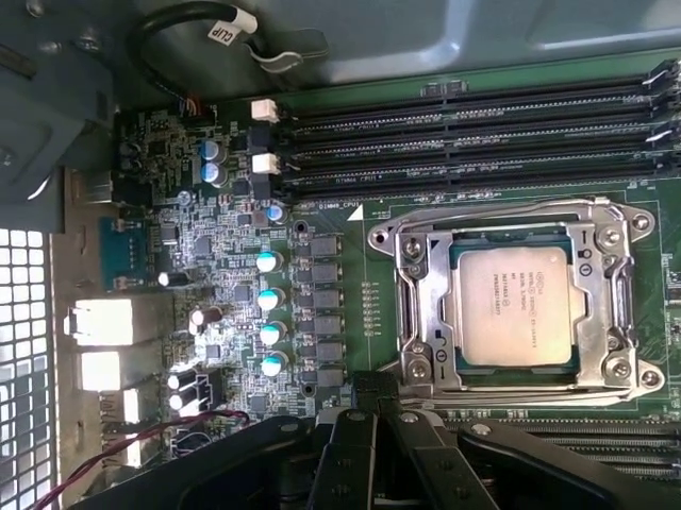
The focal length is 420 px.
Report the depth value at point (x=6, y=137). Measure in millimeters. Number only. 114
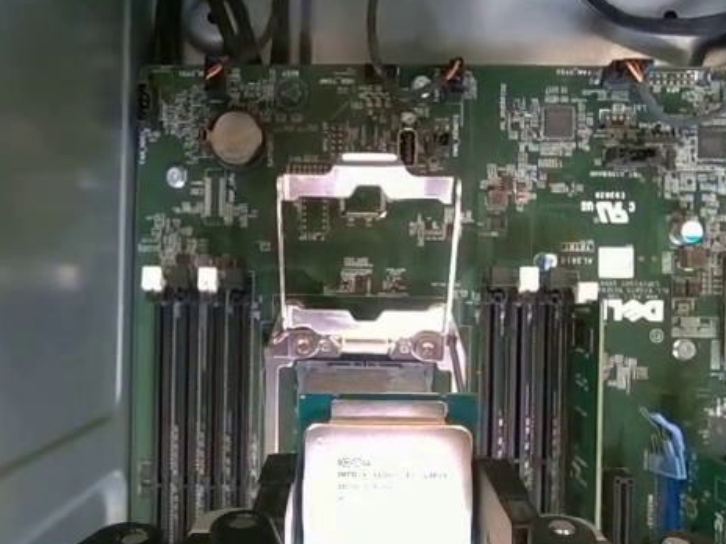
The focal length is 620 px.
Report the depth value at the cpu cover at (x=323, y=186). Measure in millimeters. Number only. 206
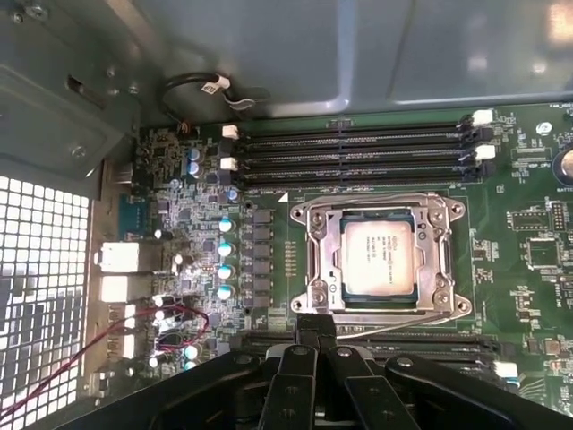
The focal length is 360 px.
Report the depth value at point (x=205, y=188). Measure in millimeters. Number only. 231
